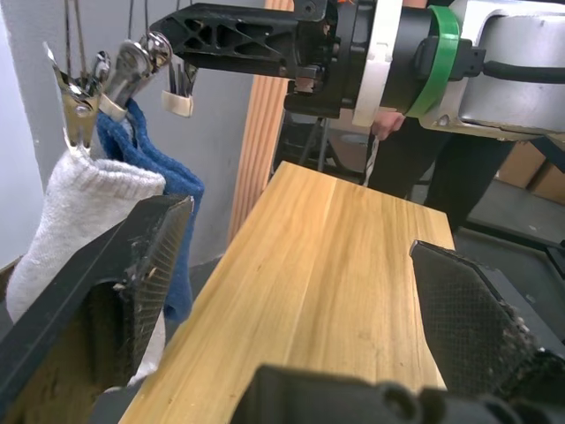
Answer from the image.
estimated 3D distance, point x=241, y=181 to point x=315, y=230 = 133 millimeters
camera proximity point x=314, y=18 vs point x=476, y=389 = Point x=476, y=389
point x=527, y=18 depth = 131 millimeters
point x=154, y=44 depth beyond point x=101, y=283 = 72 millimeters
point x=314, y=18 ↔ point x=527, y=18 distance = 82 millimeters
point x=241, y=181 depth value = 507 millimeters
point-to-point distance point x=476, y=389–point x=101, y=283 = 73 millimeters
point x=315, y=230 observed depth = 461 millimeters
